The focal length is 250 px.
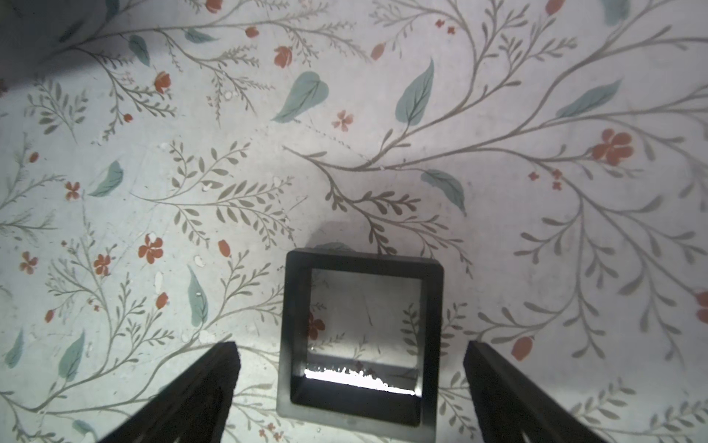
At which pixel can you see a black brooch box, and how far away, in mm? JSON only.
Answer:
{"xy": [361, 337], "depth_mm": 129}

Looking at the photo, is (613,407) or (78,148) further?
(78,148)

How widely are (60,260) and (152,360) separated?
0.290 feet

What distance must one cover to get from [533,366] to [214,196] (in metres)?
0.185

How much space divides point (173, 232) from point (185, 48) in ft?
0.341

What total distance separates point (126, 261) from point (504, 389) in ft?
0.660

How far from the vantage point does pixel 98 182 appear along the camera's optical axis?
0.157 metres

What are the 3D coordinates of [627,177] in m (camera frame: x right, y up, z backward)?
(0.126, 0.017, -0.113)

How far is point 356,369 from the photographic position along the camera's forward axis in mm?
129

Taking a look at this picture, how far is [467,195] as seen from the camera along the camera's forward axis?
123 mm

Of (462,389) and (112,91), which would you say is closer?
(462,389)

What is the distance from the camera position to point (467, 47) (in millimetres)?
125

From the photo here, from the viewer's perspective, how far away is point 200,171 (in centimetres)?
14.6

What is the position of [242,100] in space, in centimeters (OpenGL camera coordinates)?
(-6.3, 6.3, -14.3)

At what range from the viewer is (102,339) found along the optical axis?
0.501 feet

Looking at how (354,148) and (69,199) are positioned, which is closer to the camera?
(354,148)

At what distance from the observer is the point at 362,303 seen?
0.129 metres

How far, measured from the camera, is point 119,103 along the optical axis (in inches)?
6.14
